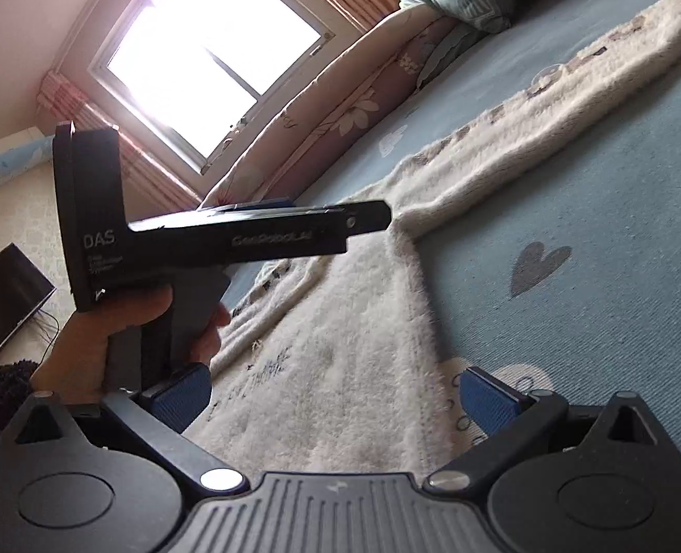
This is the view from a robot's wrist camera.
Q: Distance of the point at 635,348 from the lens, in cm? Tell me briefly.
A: The estimated depth of the point at 635,348 from the camera is 11.3 centimeters.
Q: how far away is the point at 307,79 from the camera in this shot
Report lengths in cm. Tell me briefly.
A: From where the picture was taken, the point at 307,79 is about 236.7 centimeters away.
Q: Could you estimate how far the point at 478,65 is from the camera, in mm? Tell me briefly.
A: From the viewpoint of this photo, the point at 478,65 is 608 millimeters away.
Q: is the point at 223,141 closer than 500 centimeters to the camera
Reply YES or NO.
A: YES.
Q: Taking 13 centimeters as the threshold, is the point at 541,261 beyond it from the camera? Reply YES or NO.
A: YES.
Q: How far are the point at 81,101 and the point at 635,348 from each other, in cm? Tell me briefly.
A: The point at 81,101 and the point at 635,348 are 337.1 centimeters apart.
